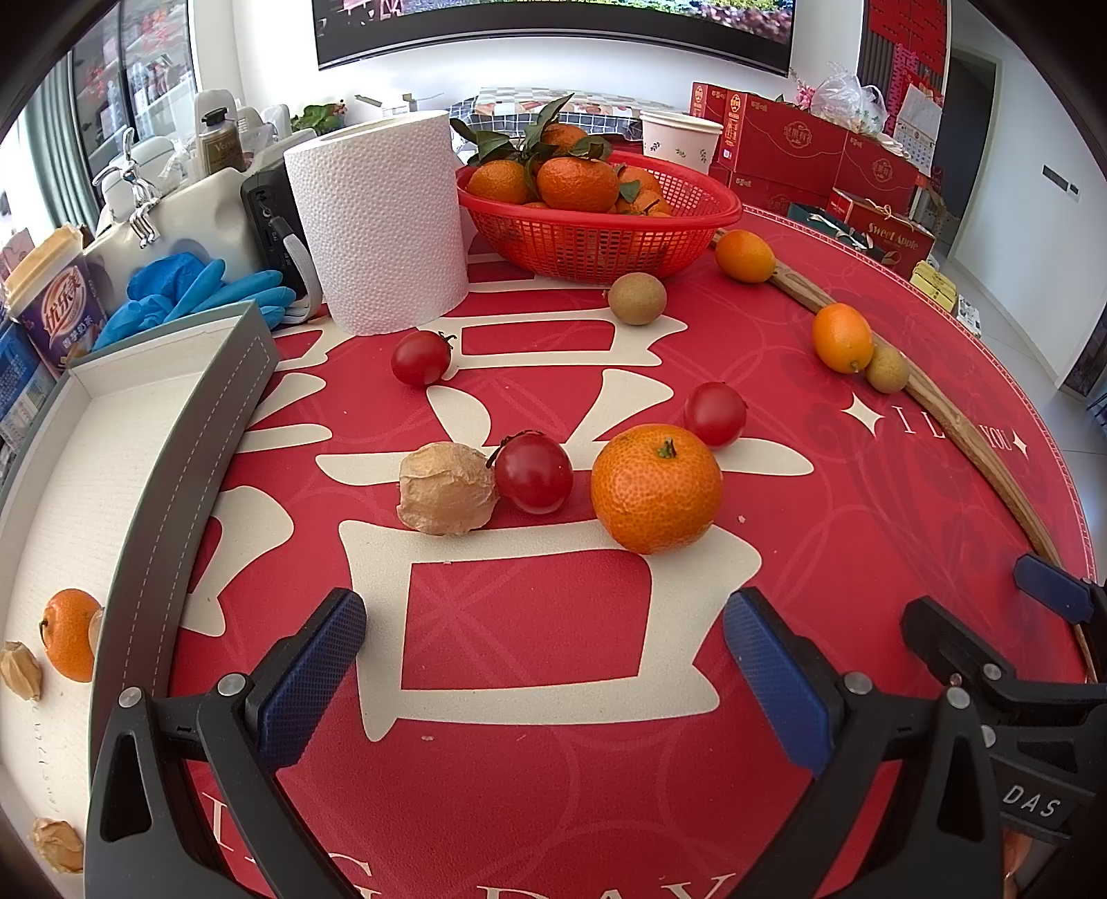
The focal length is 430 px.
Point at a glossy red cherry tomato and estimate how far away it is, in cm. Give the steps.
Pixel: (533, 472)
Edge pixels: (498, 448), (569, 496)
Size in pixels = √((569 − 498)² + (496 − 448)²) = 86 px
Physical size ≈ 2.4 cm
Distance from the camera = focal length × physical size ÷ size in pixels = 430 × 2.4 ÷ 86 = 12.0 cm
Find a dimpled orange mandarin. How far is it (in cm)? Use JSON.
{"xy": [656, 489], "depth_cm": 10.2}
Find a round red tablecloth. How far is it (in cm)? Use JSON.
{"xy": [526, 795], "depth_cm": 8.3}
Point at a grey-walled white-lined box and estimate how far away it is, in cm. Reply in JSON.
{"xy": [214, 442], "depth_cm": 12.6}
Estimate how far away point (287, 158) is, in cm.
11.7
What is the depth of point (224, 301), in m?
0.173
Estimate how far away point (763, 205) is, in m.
1.023
